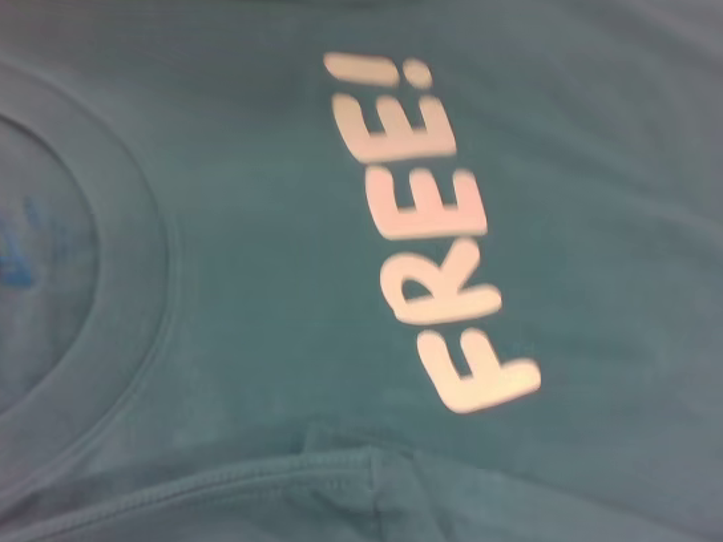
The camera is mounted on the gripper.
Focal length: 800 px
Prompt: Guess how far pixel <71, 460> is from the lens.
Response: That's 0.261 metres.

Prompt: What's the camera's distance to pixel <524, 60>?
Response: Approximately 0.428 metres.

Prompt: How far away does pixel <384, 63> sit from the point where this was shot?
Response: It's roughly 0.396 metres from the lens.

